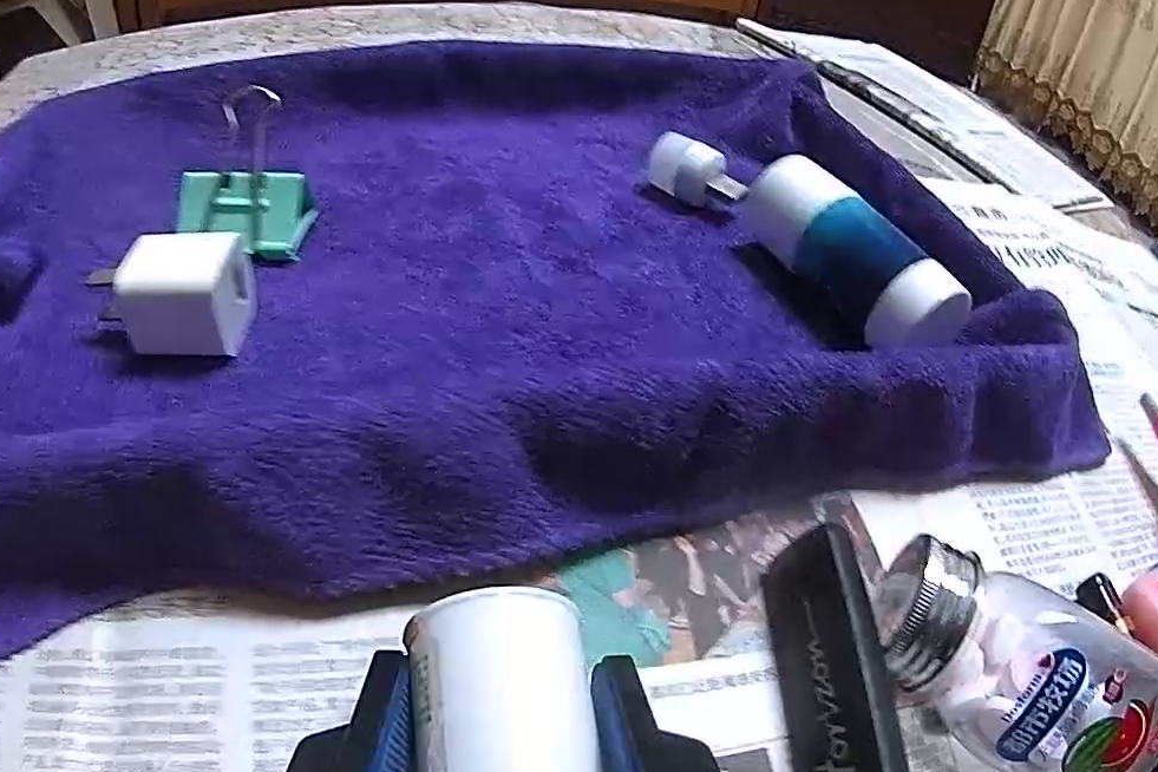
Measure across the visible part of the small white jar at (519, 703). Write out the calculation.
Real size ~ 2.6 cm
Edges: (415, 712), (589, 697)
Apparent size = sqrt((589 - 415)**2 + (712 - 697)**2) = 175 px
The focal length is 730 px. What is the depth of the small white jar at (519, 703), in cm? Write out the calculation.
Distance from the camera = focal length * real size / apparent size = 730 * 2.6 / 175 = 10.8 cm
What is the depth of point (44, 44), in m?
1.412
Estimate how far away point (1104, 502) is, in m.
0.183
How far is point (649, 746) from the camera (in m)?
0.091
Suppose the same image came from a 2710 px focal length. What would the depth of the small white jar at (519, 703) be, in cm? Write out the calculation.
Distance from the camera = focal length * real size / apparent size = 2710 * 2.6 / 175 = 40.3 cm
